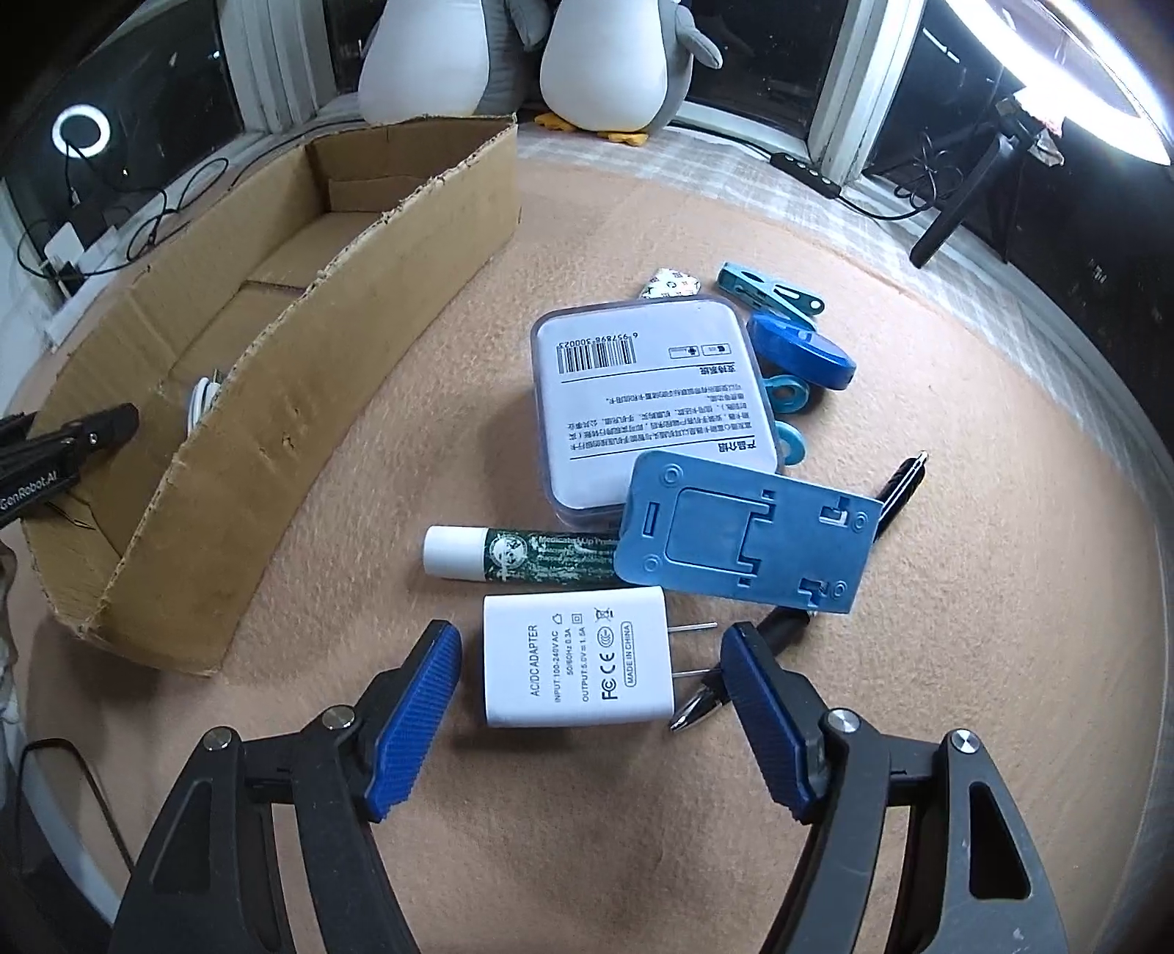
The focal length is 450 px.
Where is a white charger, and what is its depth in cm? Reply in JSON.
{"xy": [585, 657], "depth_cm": 10.6}
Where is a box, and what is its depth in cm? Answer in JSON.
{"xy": [202, 514], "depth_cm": 8.6}
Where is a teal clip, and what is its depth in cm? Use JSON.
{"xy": [768, 293], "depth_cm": 18.3}
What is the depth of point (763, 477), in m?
0.112
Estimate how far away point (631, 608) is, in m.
0.110
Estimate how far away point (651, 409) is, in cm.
12.6
